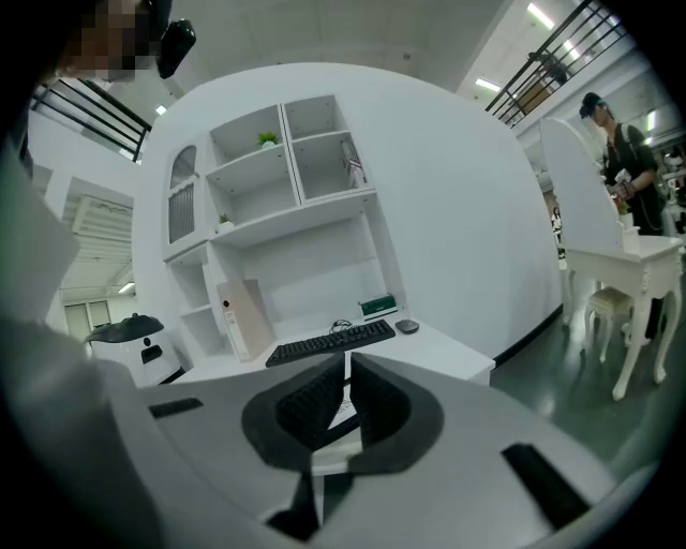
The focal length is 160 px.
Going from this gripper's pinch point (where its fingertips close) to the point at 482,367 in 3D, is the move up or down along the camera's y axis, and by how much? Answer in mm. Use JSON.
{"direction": "down", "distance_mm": 125}

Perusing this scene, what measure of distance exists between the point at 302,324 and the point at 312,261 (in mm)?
327

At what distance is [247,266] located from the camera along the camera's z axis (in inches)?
31.79

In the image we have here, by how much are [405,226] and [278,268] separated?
25.81 inches

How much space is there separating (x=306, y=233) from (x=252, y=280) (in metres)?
0.360

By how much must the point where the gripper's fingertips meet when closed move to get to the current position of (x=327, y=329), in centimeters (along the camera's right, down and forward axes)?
(-8.4, 22.0, 64.3)

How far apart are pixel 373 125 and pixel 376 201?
0.486 meters

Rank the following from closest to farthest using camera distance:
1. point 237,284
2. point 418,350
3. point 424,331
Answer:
point 418,350
point 424,331
point 237,284

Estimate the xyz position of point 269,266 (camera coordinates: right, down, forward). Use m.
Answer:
(-0.412, -0.034, 0.820)

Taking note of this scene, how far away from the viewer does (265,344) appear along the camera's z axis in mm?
653

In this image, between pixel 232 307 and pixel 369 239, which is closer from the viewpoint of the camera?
pixel 232 307

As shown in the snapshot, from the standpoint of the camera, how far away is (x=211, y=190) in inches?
22.54

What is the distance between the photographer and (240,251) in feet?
2.512

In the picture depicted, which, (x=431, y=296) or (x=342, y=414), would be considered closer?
(x=342, y=414)

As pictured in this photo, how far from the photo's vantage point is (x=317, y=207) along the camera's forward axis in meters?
0.591

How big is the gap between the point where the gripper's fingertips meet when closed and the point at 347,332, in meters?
0.483

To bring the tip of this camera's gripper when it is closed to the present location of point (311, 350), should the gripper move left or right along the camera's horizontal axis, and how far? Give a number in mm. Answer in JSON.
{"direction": "left", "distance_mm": 106}

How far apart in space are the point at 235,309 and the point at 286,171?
0.701m

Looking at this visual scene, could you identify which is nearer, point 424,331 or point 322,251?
point 424,331

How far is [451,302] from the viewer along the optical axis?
2.084ft

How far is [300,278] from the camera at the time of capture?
0.829 m

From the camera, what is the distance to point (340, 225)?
32.83 inches

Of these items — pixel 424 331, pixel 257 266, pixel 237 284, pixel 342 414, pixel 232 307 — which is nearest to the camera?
pixel 342 414

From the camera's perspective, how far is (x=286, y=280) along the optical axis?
2.710ft

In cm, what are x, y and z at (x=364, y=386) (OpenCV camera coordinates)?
(1.1, 6.7, 8.3)

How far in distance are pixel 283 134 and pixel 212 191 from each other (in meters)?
0.415

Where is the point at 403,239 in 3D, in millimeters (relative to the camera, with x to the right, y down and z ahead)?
(224, -130, 610)
